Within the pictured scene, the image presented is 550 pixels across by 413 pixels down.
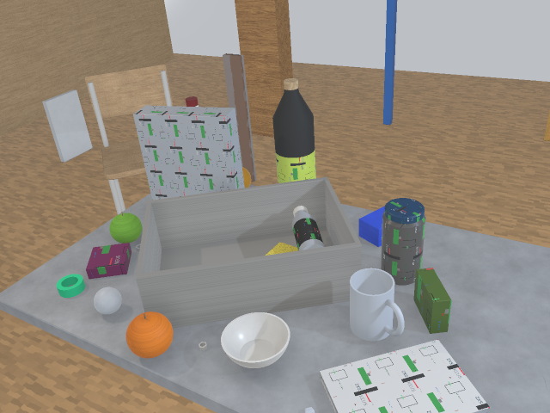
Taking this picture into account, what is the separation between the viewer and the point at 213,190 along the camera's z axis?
111.2 centimetres

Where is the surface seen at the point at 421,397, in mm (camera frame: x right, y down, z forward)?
(205, 268, 724)

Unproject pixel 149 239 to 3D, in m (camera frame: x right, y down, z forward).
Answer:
(-0.238, 0.062, 0.975)

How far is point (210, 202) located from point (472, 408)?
62.0cm

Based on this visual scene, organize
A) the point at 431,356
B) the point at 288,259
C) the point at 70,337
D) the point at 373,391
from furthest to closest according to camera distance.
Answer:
the point at 70,337 → the point at 288,259 → the point at 431,356 → the point at 373,391

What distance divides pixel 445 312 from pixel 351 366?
179 millimetres

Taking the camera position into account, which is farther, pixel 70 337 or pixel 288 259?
pixel 70 337

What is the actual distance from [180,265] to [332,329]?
0.356 m

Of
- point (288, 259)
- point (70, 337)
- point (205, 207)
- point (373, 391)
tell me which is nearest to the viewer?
point (373, 391)

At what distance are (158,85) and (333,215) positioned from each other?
2025 mm

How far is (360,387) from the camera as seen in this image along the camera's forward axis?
0.747 m

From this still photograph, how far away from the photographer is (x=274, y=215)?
1.118 metres

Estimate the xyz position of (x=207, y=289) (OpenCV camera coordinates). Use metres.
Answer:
(-0.115, 0.141, 0.877)

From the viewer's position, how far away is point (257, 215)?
1112 millimetres

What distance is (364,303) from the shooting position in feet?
2.656

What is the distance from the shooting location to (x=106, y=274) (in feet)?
3.444

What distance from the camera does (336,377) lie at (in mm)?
767

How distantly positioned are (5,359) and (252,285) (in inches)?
68.35

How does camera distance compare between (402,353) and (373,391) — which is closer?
(373,391)

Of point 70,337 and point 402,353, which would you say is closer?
point 402,353

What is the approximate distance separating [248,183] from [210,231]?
22.5 centimetres

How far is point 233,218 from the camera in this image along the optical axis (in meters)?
1.108

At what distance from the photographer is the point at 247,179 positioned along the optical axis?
1.292 m
